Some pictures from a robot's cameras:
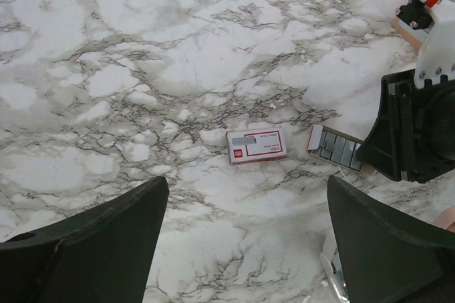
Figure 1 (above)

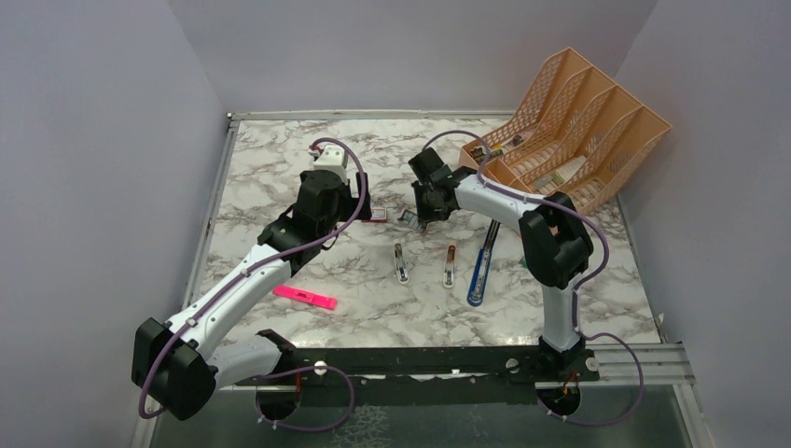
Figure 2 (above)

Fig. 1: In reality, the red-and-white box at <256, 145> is 1.4in wide.
